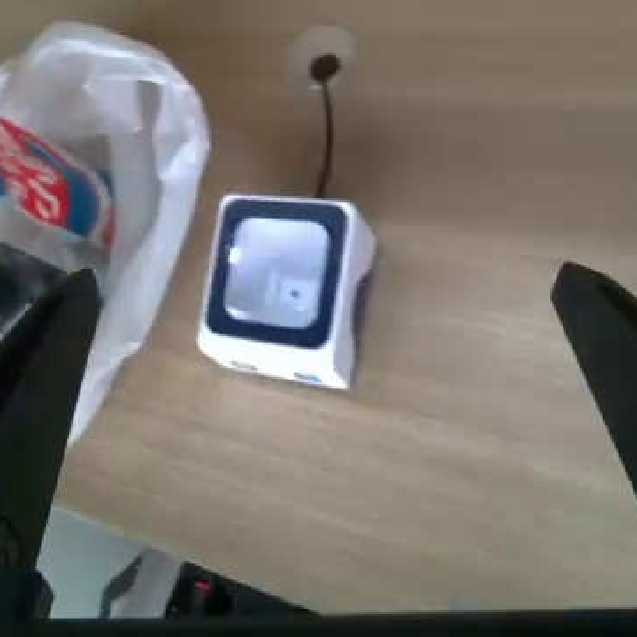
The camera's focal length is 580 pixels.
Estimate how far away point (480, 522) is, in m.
0.35
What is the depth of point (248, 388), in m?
0.41
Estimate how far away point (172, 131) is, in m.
0.43
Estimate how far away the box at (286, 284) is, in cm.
38.6
